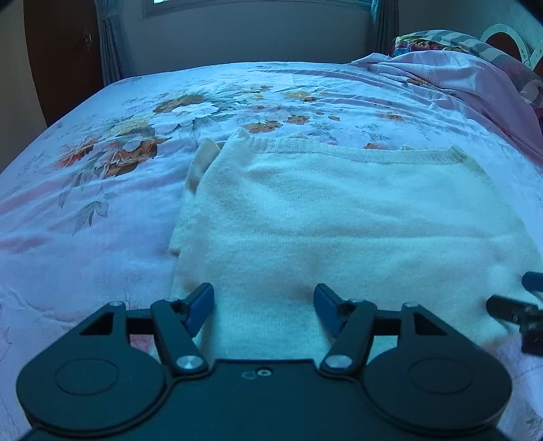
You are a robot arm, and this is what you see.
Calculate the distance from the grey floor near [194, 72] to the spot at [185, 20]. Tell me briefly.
The camera can't see the grey floor from here.

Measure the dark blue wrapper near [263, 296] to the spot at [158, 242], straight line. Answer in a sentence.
I don't see the dark blue wrapper anywhere in the frame.

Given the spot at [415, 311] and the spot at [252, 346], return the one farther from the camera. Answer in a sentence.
Between the spot at [415, 311] and the spot at [252, 346], the one lying at greater depth is the spot at [252, 346].

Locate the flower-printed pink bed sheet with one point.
[102, 210]

